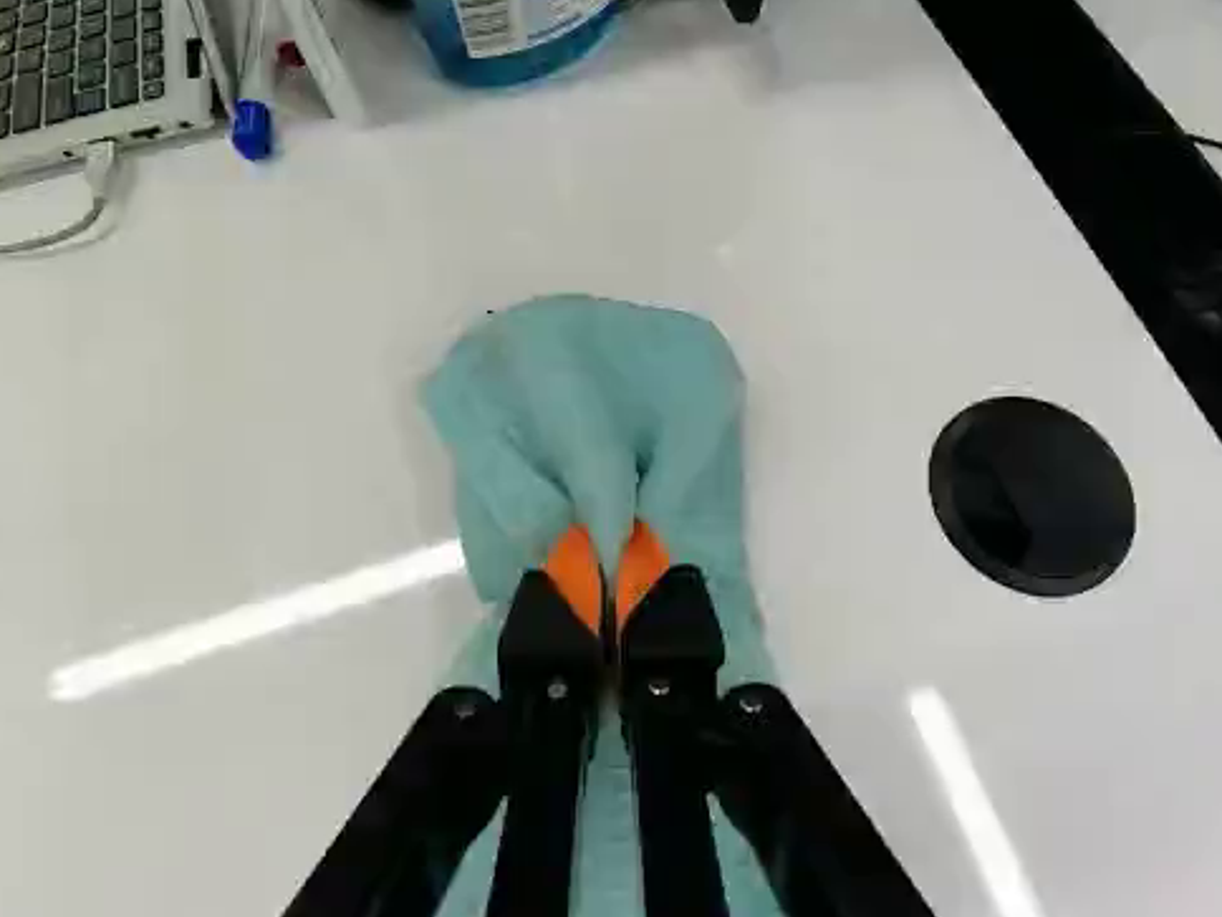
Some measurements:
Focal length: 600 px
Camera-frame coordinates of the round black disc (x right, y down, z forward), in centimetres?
(18.6, 2.2, 26.7)
